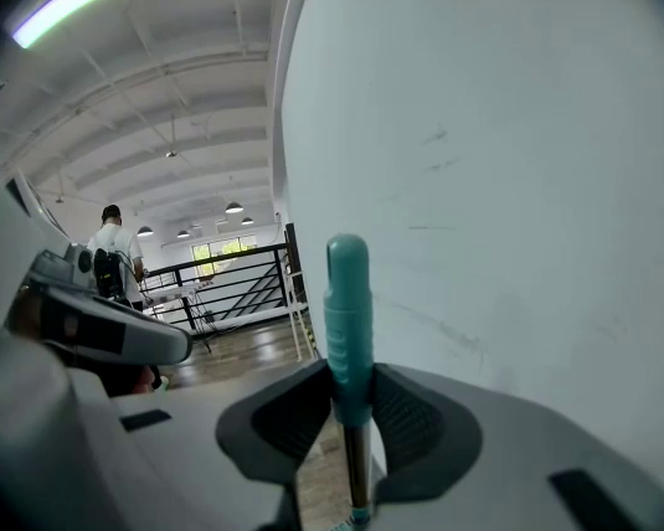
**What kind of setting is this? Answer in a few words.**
Indoor room with high white ceiling

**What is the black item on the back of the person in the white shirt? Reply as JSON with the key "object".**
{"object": "backpack"}

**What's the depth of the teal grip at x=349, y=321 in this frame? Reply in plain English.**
8.5 centimetres or so.

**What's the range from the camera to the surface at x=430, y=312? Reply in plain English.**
The depth is 20.1 centimetres.

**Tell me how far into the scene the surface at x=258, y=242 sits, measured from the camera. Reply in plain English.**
Approximately 564.0 centimetres.

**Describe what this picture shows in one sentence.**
A gripper with dark jaws holds a tool with a teal handle and a metal shaft beside a scuffed white wall, while a person stands near a black railing in the background.

